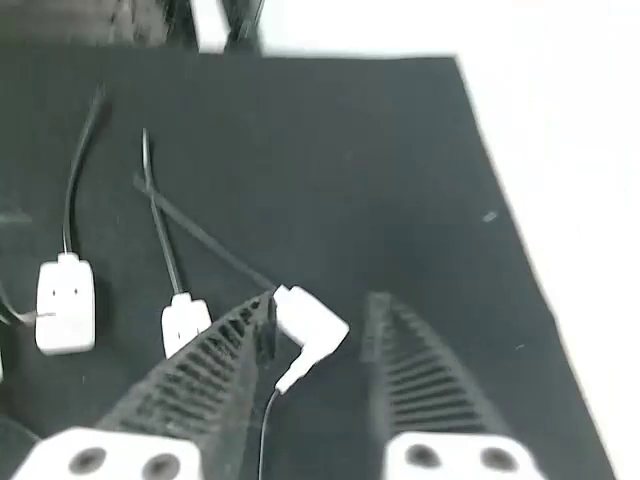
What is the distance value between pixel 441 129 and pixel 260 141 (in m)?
0.173

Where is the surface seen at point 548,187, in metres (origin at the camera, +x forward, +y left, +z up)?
(0.433, -0.222, 0.043)

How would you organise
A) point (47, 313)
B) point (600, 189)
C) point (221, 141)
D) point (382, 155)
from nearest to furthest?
point (47, 313) < point (221, 141) < point (382, 155) < point (600, 189)

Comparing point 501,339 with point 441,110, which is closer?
point 501,339

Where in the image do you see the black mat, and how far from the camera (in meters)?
[350, 150], 0.388 meters

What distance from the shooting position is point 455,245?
0.387 m

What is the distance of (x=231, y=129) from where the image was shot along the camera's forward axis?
36.3 cm

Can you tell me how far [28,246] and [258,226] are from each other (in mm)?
151

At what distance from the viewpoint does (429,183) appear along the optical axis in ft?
1.313

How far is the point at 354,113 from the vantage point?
1.316ft

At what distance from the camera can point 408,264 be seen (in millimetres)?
369

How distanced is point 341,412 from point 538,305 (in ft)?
0.655

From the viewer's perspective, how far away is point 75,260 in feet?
0.951

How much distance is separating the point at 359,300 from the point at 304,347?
0.059 metres

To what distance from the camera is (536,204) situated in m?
0.427

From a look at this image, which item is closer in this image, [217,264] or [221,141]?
[217,264]

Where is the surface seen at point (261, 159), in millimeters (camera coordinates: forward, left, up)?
(362, 42, 59)

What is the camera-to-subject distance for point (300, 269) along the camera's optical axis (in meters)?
0.342
